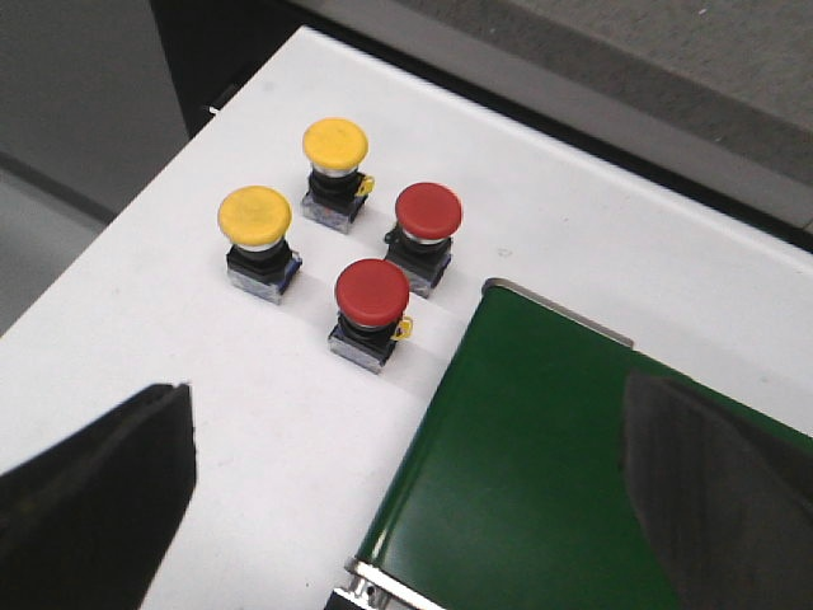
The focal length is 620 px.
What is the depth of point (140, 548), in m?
0.082
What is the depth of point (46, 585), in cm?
6.3
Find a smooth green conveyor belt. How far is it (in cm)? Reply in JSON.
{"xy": [506, 511], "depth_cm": 27.5}
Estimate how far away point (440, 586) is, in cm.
25.7
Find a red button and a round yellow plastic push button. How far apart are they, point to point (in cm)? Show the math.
Red button: pixel (371, 289), depth ~ 31.4 cm
Round yellow plastic push button: pixel (255, 215), depth ~ 32.7 cm
Gap in the image plane ~ 7.2 cm
Depth gap = 32.7 - 31.4 = 1.3 cm
Straight-line distance = sqrt(gap in the image plane**2 + depth gap**2) = sqrt(7.2**2 + 1.3**2) = 7.3 cm
